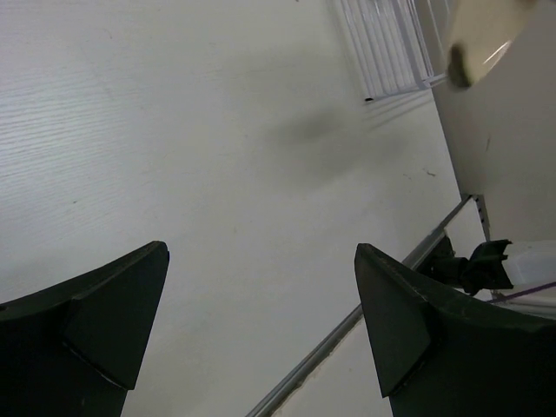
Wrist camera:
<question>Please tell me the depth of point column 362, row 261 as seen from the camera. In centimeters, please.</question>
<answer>13.7 centimeters</answer>
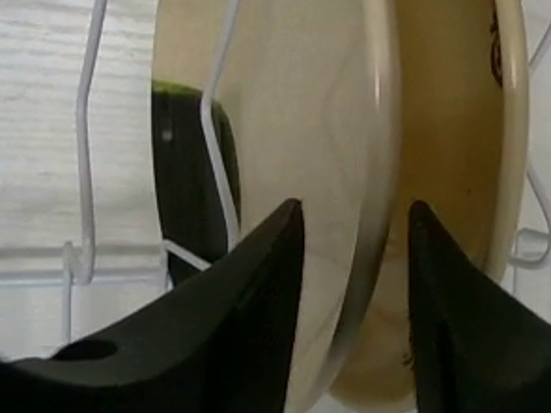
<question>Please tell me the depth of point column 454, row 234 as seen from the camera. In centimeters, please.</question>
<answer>14.3 centimeters</answer>
